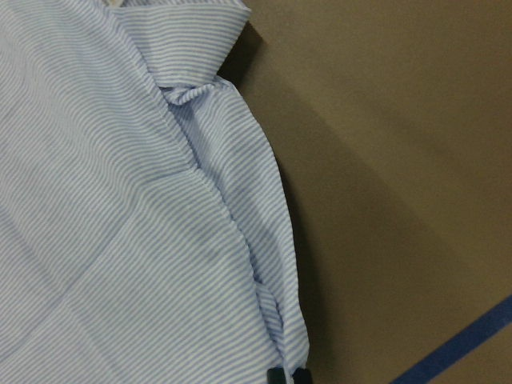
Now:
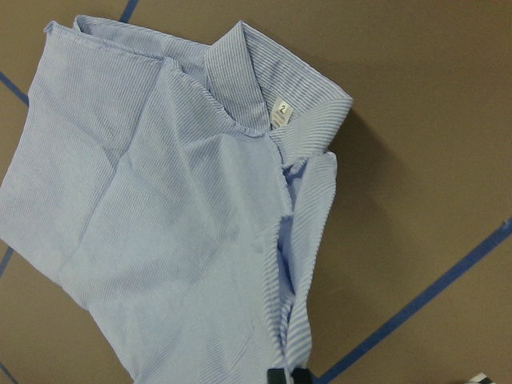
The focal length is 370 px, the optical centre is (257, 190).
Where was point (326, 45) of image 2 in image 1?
out of view
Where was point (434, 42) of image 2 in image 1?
out of view
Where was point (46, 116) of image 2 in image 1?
out of view
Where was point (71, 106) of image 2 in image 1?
out of view
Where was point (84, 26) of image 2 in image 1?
out of view
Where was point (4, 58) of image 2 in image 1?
out of view
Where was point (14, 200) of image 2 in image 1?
out of view
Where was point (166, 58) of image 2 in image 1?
out of view
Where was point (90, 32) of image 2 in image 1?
out of view
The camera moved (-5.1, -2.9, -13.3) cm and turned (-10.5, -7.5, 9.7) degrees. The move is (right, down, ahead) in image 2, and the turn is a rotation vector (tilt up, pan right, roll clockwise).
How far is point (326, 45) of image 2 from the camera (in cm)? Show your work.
Match in image 1: out of view, so can't triangulate
Depth by eye ≈ 31.3 cm
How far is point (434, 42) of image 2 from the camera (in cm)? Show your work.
Match in image 1: out of view, so can't triangulate
Depth by eye ≈ 28.5 cm
